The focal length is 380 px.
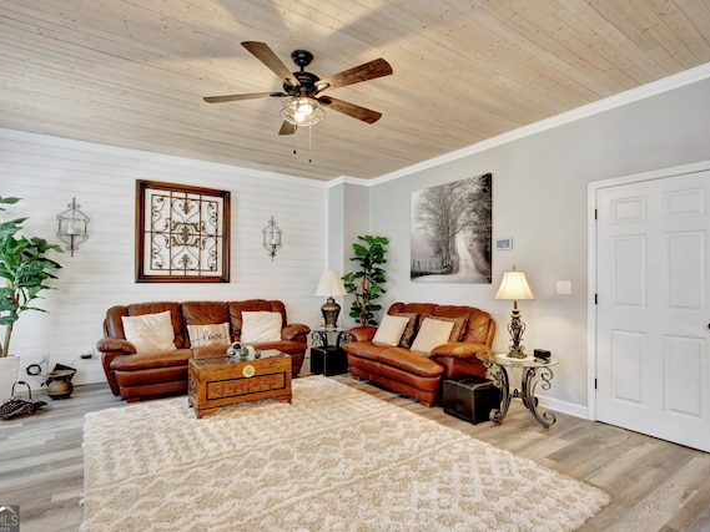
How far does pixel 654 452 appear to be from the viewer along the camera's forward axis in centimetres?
291

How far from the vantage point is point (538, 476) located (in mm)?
2473

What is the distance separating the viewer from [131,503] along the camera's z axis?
207 centimetres

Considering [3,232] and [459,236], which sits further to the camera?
[459,236]

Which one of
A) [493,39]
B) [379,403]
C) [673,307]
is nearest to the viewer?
[493,39]

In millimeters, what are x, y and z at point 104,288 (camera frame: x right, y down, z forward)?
(-3064, 274, 4512)

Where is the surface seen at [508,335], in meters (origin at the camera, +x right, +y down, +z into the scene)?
(1.69, 0.77, 4.28)

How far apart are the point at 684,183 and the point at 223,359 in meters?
4.19

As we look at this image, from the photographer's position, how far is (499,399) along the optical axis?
11.8 feet

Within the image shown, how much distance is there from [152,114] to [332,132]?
180 cm

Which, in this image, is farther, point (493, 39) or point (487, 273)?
point (487, 273)

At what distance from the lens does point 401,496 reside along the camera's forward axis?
7.30 ft

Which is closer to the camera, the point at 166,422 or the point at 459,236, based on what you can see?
the point at 166,422

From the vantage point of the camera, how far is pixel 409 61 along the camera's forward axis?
111 inches

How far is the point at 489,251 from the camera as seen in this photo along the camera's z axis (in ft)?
14.7

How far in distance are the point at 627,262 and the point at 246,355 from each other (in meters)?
3.53

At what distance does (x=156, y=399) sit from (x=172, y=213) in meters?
2.37

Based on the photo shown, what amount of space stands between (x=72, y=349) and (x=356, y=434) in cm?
353

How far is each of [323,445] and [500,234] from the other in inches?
116

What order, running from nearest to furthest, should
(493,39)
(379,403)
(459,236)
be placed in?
1. (493,39)
2. (379,403)
3. (459,236)

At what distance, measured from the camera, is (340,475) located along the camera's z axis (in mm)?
2434

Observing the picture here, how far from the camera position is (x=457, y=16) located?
7.66 feet

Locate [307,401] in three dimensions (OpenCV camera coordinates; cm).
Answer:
(-49, 139, 386)
